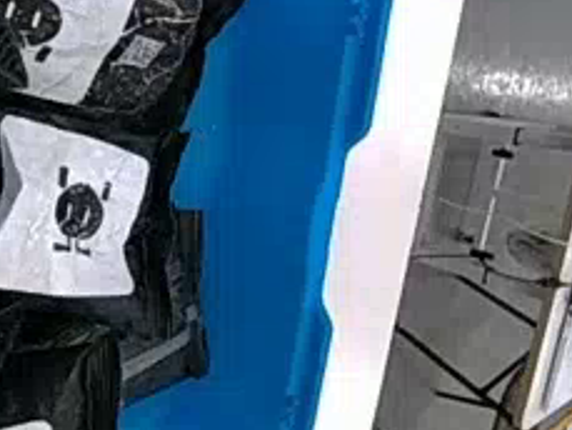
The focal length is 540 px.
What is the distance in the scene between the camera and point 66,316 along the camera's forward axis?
0.647 ft

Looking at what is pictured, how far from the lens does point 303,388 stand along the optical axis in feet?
0.87

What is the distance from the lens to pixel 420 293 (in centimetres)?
212.6

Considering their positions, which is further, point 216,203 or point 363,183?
point 363,183

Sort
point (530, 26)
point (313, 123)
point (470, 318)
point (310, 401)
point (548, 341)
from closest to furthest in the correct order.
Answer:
point (313, 123) → point (310, 401) → point (548, 341) → point (530, 26) → point (470, 318)

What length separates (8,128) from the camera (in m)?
0.16

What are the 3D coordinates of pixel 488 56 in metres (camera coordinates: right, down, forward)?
(0.726, -0.581, 2.050)

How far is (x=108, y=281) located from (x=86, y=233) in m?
0.03

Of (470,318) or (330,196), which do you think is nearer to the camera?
(330,196)

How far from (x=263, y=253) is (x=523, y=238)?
1.25 m

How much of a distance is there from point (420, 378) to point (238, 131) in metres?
2.27

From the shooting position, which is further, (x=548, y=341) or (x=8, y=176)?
(x=548, y=341)

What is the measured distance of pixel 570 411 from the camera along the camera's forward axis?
161.47 inches

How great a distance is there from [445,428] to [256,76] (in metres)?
2.73

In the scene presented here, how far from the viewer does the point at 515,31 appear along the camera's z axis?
2.14 meters

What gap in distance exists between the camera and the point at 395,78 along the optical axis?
367mm

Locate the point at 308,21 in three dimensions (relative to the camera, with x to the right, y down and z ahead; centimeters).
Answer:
(0.9, -8.4, 23.3)

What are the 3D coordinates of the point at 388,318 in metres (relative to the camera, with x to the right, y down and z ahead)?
(0.079, 0.082, 0.449)

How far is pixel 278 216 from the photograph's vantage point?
254mm

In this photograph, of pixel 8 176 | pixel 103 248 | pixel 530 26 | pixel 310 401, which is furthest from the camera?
pixel 530 26

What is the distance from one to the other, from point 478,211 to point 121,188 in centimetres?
213.3

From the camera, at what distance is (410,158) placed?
0.41 m

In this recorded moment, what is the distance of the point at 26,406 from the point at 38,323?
0.03 meters
